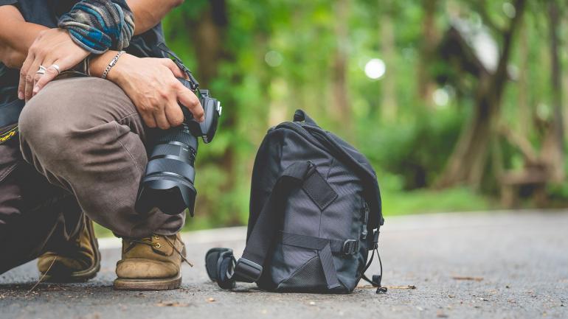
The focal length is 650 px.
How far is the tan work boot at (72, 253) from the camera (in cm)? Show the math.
Edge pixels: (38, 281), (94, 229)
Real size ≈ 32.7 cm
Size in the image = √((94 - 38)² + (281 - 229)²) = 76 px
Distance from the camera = focal length · real size / size in the image = 650 · 32.7 / 76 = 279.7 cm
